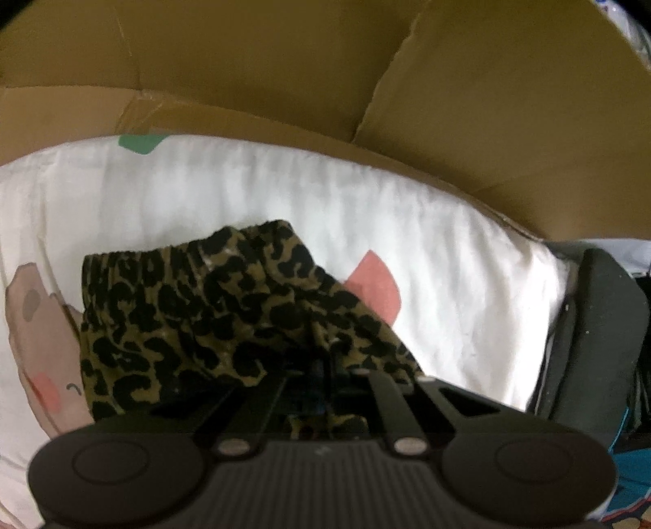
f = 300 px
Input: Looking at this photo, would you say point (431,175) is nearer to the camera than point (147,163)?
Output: no
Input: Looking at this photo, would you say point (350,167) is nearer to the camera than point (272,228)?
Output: no
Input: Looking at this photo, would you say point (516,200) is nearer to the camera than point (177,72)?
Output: no
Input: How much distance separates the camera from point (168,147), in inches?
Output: 7.1 inches
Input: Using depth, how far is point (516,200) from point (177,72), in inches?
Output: 11.0 inches
